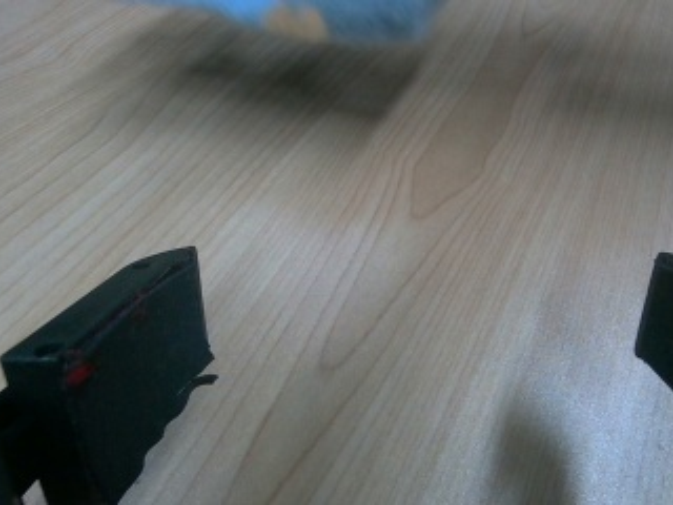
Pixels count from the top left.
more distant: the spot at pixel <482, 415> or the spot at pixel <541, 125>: spot at pixel <541, 125>
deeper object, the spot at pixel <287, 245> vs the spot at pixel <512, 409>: spot at pixel <287, 245>
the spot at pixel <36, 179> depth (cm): 16.8
